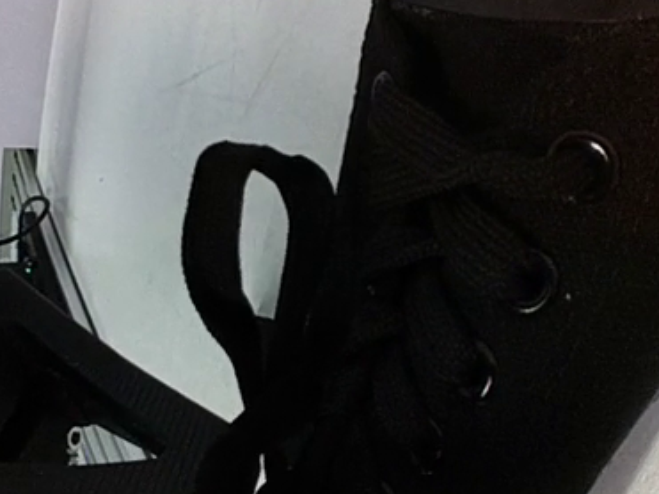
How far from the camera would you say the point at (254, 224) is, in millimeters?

~225 millimeters

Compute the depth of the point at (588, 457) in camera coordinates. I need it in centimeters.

~8.2 centimeters

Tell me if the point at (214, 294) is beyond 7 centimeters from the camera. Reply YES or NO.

YES

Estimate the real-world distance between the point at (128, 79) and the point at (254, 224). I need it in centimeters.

~17.2 centimeters

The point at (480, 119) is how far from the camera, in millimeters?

~88 millimeters

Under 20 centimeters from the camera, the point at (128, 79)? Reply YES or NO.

NO

